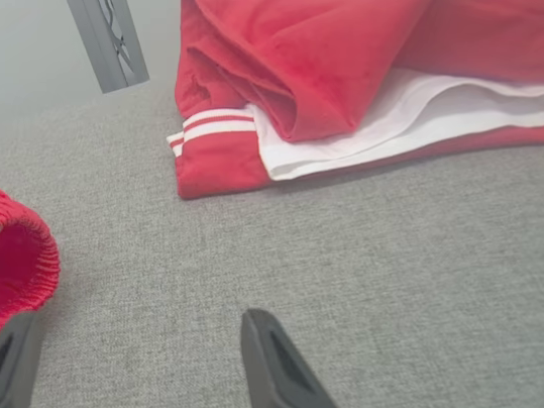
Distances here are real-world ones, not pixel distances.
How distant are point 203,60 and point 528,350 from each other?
0.653 feet

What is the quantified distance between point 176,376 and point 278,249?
0.210 feet

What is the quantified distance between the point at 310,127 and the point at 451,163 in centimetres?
5.6

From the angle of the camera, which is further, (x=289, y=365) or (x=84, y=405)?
(x=84, y=405)

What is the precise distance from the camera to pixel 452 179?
21.6 centimetres

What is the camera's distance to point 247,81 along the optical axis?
9.45 inches

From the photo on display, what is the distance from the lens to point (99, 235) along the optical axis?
211 mm

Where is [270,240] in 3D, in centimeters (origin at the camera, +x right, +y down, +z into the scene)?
(-0.1, 1.4, 19.7)

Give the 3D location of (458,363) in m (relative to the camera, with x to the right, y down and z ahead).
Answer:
(0.052, 0.046, 0.153)

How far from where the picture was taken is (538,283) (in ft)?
0.571

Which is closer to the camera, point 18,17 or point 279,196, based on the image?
point 279,196

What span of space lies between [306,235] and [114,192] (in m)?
0.099

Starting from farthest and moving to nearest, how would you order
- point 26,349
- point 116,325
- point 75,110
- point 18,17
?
point 18,17
point 75,110
point 116,325
point 26,349

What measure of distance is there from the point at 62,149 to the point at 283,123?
0.141m

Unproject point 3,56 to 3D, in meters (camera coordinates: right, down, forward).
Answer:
(-0.334, -0.193, 0.594)

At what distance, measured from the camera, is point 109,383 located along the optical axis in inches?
5.94

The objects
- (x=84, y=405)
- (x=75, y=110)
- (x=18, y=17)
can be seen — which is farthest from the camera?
(x=18, y=17)

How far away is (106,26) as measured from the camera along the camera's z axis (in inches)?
24.32

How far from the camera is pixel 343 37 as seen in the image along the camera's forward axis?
0.229 meters

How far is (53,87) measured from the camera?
2.072 ft

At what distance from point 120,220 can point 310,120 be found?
0.090 metres

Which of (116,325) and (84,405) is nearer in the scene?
(84,405)

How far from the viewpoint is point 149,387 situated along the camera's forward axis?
0.149 m
